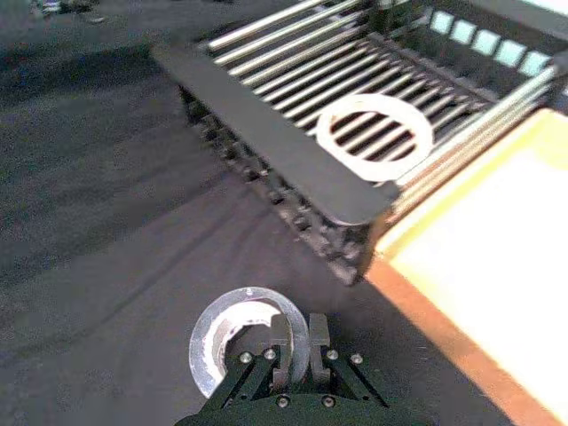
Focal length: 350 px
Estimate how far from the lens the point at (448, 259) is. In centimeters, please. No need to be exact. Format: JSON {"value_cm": 24}
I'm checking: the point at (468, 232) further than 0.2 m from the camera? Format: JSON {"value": true}
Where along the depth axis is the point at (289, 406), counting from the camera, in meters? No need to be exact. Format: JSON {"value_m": 0.11}
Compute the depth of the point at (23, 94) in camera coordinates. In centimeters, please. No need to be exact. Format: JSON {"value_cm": 39}
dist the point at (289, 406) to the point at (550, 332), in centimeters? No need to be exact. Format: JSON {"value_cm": 19}
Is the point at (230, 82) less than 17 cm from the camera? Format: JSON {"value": false}
